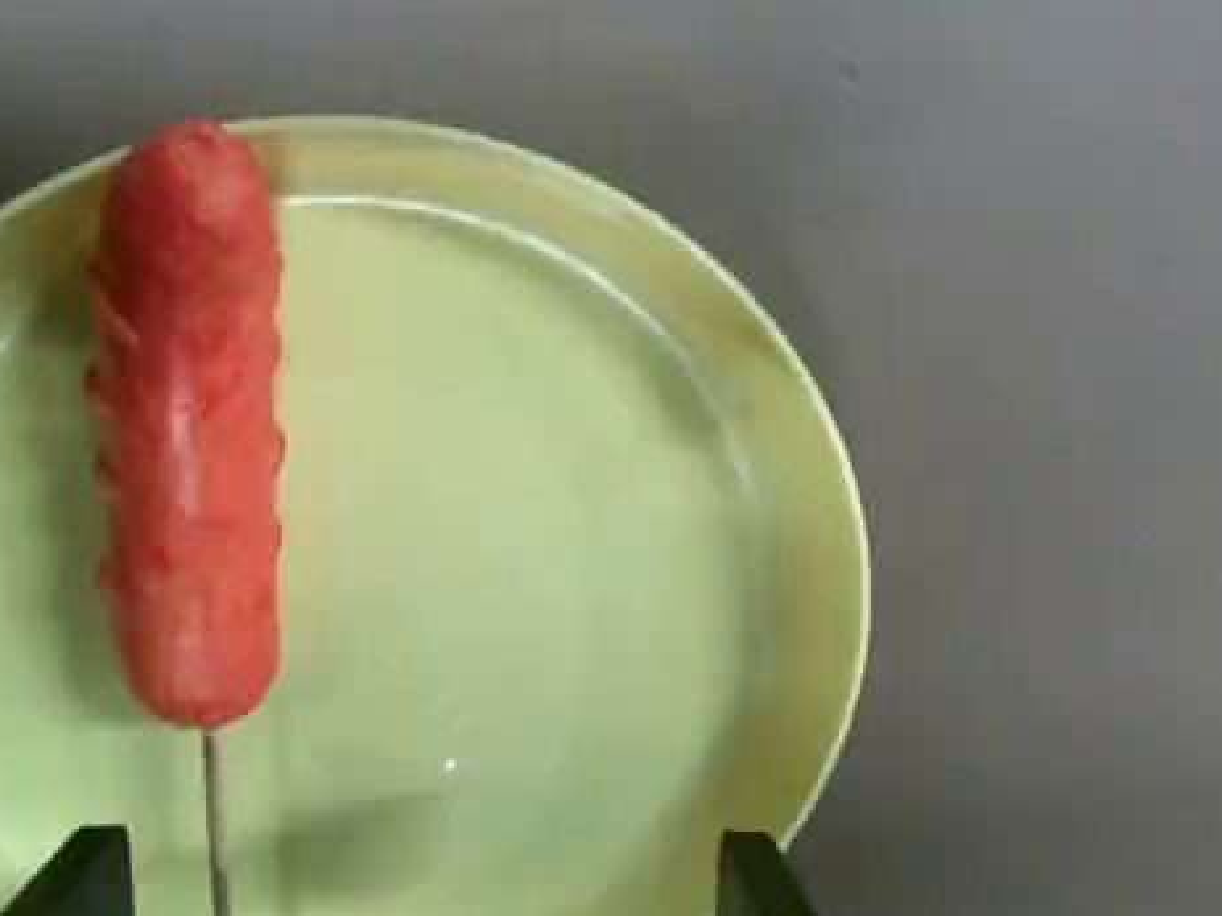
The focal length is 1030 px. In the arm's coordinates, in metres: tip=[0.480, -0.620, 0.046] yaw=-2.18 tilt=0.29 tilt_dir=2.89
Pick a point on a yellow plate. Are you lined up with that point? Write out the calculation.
Yellow plate: pixel (508, 663)
Spot straight below the gripper: (420, 693)
Gap right in the image ≈ 0.016 m
Gap up in the image ≈ 0.005 m
Image right, in the arm's axes = (cos(yaw), sin(yaw)) = (cos(-2.18), sin(-2.18)) = (-0.572, -0.820)
Image up, in the arm's axes = (-sin(yaw), cos(yaw)) = (0.820, -0.572)
Move = gap right × image right + gap up × image up = 0.016 × (-0.572, -0.820) + 0.005 × (0.820, -0.572) = (-0.005, -0.016) m
Goal = tip + move = (0.480, -0.620) + (-0.005, -0.016) = (0.475, -0.636) m
Length of the move = √((-0.005)² + (-0.016)²) = 0.017 m
Lined up (within 0.02 m)? 0.017 < 0.02, so yes
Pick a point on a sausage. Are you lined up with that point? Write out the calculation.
Sausage: pixel (191, 423)
Spot straight below the gripper: (420, 693)
Gap right in the image ≈ -0.030 m
Gap up in the image ≈ 0.066 m
Image right, in the arm's axes = (cos(yaw), sin(yaw)) = (cos(-2.18), sin(-2.18)) = (-0.572, -0.820)
Image up, in the arm's axes = (-sin(yaw), cos(yaw)) = (0.820, -0.572)
Move = gap right × image right + gap up × image up = -0.030 × (-0.572, -0.820) + 0.066 × (0.820, -0.572) = (0.071, -0.013) m
Goal = tip + move = (0.480, -0.620) + (0.071, -0.013) = (0.551, -0.633) m
Length of the move = √(0.071² + (-0.013)²) = 0.072 m
Lined up (within 0.02 m)? 0.072 ≥ 0.02, so no
